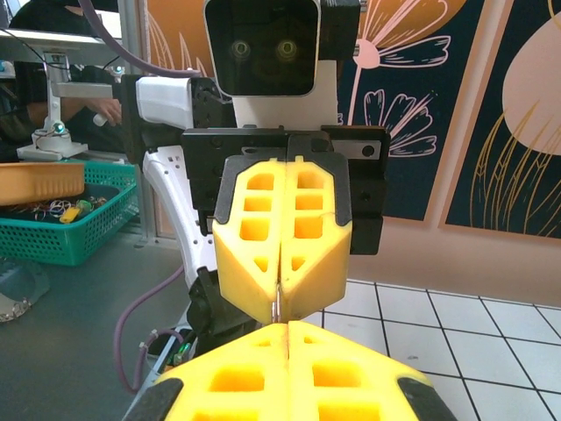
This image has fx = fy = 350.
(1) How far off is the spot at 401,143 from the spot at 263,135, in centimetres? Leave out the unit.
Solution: 54.5
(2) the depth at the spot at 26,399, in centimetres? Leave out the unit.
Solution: 41.3
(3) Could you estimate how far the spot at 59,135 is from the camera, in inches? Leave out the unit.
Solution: 47.1
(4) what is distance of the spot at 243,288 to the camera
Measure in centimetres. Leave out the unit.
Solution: 11.9
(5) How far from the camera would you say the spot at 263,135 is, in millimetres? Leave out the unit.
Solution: 163
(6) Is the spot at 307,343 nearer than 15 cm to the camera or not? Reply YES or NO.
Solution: YES.
